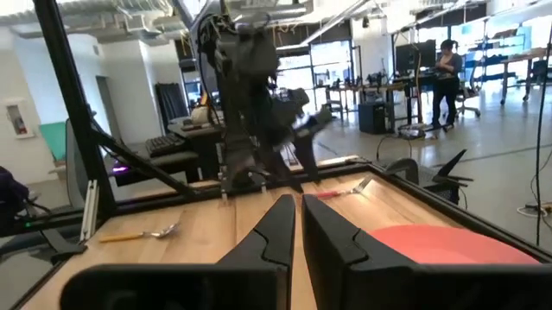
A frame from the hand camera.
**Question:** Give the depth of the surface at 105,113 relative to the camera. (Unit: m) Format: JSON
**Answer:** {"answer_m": 4.835}

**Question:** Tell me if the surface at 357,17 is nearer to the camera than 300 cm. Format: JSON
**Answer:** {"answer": false}

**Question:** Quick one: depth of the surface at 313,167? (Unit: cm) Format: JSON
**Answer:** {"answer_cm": 43.2}

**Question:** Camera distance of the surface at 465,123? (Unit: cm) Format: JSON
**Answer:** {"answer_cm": 505.8}

